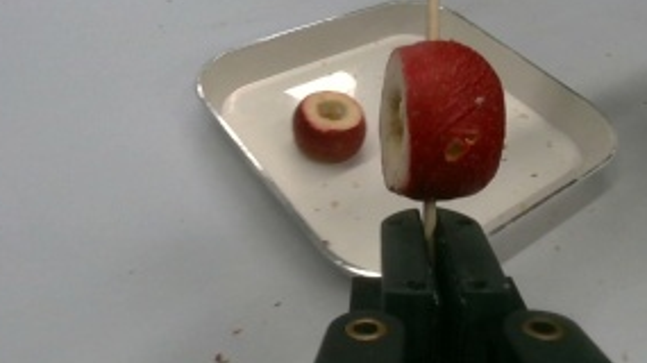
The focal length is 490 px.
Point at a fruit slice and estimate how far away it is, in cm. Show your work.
Pixel: (330, 114)
Edges: (293, 127), (364, 127)
Span in the image = 364 - 293 = 71 px
Actual span ~ 2.9 cm
Distance from the camera = focal length * actual span / span in the image = 490 * 2.9 / 71 = 20.0 cm
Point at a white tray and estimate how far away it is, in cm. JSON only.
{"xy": [330, 55], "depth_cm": 26.3}
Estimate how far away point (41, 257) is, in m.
0.175
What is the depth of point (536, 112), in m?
0.248
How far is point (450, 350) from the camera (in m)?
0.080
